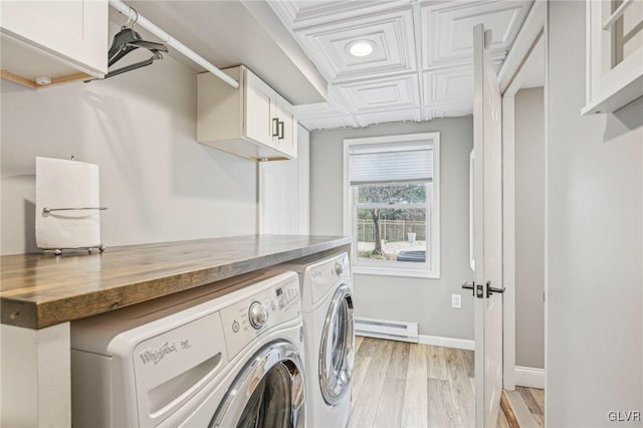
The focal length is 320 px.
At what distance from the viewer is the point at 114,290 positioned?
55cm

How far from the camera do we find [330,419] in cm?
145

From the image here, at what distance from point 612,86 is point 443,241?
2.67 m

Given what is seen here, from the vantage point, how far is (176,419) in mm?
579

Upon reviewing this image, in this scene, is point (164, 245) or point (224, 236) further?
point (224, 236)

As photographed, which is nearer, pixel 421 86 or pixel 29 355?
pixel 29 355

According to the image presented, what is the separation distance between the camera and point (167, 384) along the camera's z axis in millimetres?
591

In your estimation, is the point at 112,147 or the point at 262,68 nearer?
the point at 112,147

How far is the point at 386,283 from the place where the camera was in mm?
3420

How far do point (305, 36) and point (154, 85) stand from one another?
2.79 feet

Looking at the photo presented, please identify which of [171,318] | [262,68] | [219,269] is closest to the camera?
[171,318]

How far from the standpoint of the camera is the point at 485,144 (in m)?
1.56

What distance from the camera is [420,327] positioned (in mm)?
3266

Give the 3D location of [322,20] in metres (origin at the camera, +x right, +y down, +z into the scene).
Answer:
(0.00, -1.00, 1.66)

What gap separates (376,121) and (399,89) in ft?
2.69

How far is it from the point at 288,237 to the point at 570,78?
1.65m

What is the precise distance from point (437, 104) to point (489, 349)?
2034mm

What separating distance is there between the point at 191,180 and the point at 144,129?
1.22 ft

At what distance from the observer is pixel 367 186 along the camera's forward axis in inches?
141

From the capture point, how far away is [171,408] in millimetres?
574

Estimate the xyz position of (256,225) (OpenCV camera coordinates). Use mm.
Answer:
(-496, 88, 2449)

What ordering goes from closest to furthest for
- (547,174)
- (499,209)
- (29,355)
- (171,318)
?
(29,355) → (171,318) → (547,174) → (499,209)

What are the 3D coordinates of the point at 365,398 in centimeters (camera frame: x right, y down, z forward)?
(31, 129, 224)
